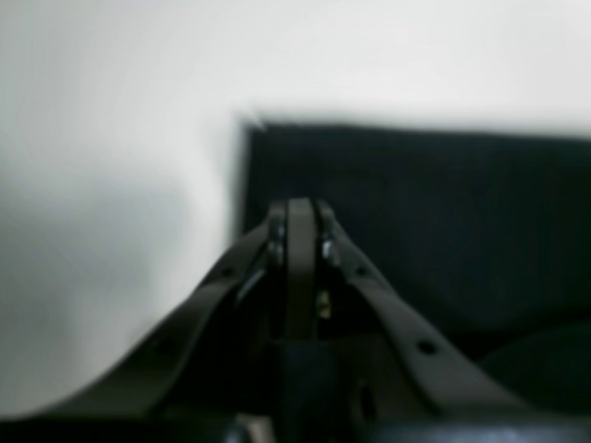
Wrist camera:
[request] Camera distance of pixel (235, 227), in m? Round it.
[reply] approx. 0.21 m
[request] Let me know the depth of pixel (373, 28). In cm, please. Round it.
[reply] approx. 21 cm
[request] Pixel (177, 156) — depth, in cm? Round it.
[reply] approx. 21 cm
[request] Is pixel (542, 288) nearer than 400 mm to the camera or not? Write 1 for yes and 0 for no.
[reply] 1
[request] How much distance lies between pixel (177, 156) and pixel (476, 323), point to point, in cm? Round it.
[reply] approx. 21 cm
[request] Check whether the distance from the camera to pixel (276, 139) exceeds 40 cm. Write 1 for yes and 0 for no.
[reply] 0
